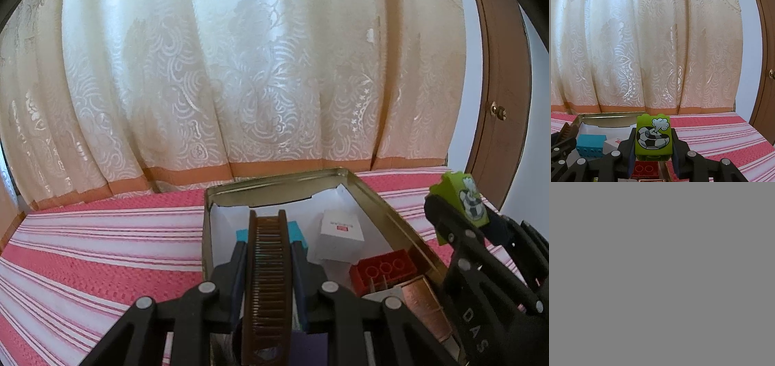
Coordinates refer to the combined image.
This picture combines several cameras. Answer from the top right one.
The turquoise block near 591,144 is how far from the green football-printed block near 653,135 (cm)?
roughly 16.7 centimeters
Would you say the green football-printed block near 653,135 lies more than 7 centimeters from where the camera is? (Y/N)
Y
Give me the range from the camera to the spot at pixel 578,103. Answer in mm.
roughly 329 millimeters
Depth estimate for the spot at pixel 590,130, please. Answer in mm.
roughly 252 millimeters
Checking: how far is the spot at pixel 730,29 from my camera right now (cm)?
roughly 29.7 centimeters
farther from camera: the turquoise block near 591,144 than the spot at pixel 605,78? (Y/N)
N
